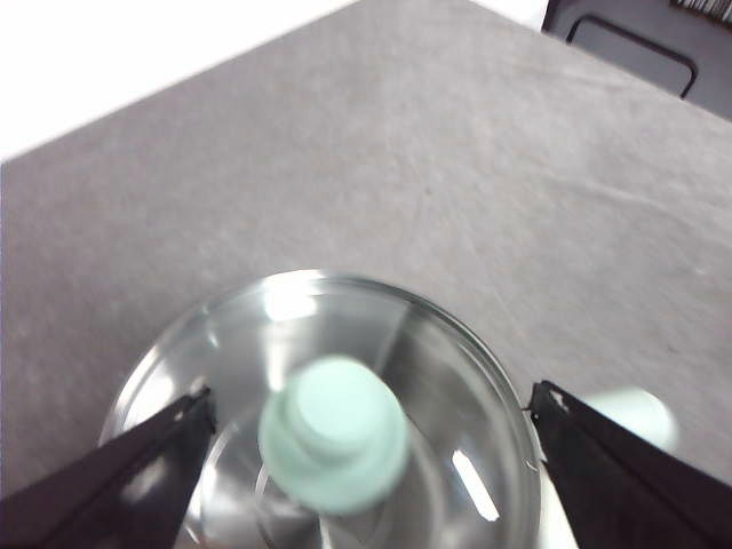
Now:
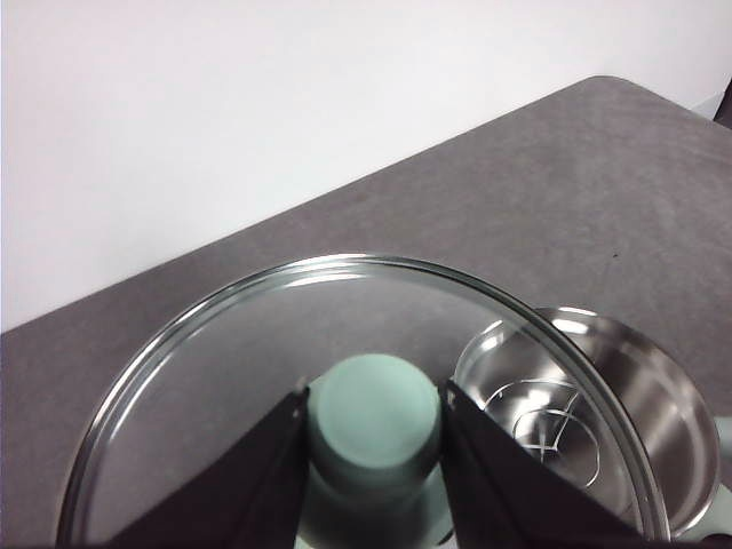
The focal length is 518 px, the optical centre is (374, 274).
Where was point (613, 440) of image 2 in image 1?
moved
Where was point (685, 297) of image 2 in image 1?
[507, 233]
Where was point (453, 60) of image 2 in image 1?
out of view
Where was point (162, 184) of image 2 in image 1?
out of view
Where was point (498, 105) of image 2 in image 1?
[283, 15]
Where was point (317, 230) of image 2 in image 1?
[22, 200]
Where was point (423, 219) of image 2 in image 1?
[185, 168]
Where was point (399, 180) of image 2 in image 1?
[152, 118]
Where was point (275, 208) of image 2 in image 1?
out of view
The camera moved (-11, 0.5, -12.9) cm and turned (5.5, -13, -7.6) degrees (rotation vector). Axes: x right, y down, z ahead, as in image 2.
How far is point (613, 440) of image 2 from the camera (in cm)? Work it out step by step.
Same point in image 1: it moved, so can't triangulate
Depth by eye: about 14.5 cm
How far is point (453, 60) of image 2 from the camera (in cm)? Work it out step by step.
Same point in image 1: out of view, so can't triangulate
Depth by eye: about 66.1 cm
